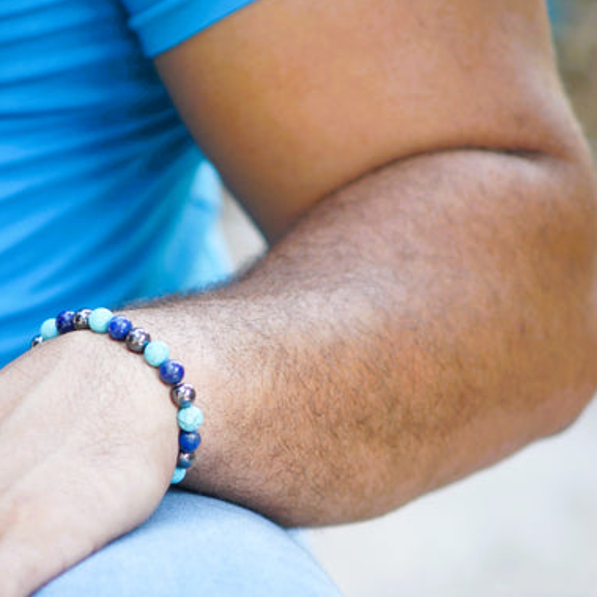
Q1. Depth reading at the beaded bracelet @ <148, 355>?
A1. 57.4 cm

